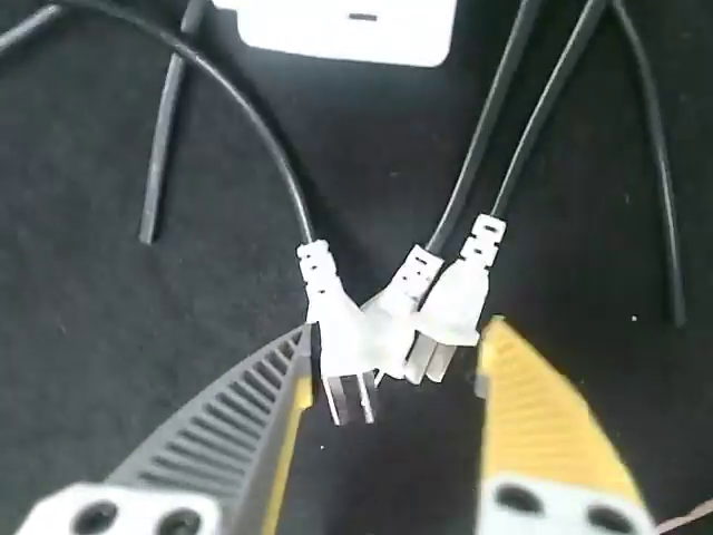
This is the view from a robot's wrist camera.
pixel (641, 51) range from camera	5.3 inches.
camera depth of pixel (400, 320)	5.9 inches.
pixel (124, 312)/pixel (101, 503) closer to camera	Pixel (101, 503).
range pixel (124, 312) to pixel (101, 503)	3.9 inches.
Distance (pixel (400, 320), pixel (482, 169))	2.0 inches.
pixel (482, 169) camera distance	5.8 inches.
depth reading for pixel (539, 311)	6.3 inches.
pixel (507, 258) depth from viewpoint	6.1 inches.
